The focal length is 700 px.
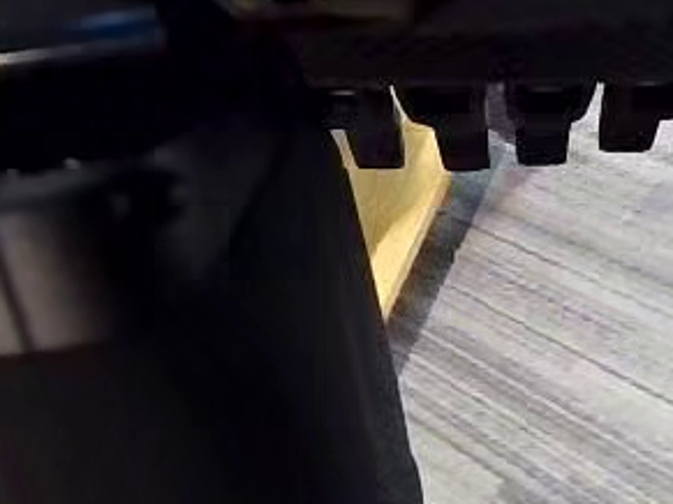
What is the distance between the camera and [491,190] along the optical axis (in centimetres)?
65.2

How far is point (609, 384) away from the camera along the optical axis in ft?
1.80

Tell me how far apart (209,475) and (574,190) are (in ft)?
1.97

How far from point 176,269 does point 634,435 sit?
569 millimetres

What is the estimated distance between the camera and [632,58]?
0.06 meters

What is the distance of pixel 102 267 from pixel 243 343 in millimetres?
10

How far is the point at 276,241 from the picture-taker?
0.05m

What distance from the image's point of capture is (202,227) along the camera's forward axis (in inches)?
1.74

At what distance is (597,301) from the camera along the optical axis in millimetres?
569

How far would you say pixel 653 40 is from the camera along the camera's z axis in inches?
2.37

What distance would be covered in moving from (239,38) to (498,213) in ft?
2.00

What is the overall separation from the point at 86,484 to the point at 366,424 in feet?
0.07

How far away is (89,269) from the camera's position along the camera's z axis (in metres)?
0.04

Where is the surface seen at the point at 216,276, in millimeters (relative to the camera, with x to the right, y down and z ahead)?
(-7, 2, 45)

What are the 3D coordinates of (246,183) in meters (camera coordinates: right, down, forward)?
(-0.006, -0.004, 0.047)

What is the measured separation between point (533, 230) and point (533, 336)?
0.10 m

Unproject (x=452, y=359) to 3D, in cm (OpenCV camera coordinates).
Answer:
(11.0, 10.4, 64.6)

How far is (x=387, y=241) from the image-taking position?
0.58 metres
